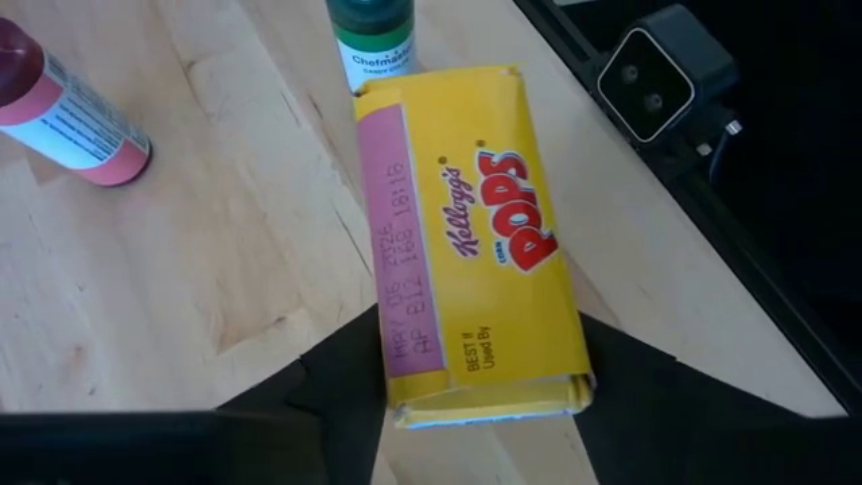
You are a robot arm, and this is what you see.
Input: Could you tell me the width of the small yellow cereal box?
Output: About 3.7 centimeters.
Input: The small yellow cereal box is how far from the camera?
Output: About 8.0 centimeters.
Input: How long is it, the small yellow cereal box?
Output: About 7.5 centimeters.
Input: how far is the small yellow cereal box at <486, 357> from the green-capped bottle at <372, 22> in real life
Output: About 14.3 centimeters.
